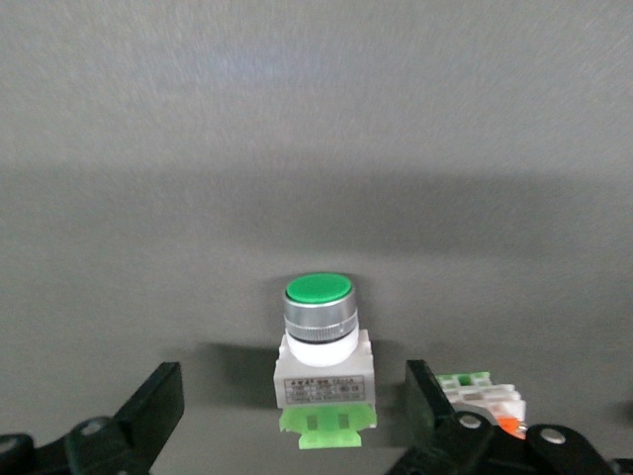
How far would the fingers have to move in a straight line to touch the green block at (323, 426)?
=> It measures 0.027 metres.
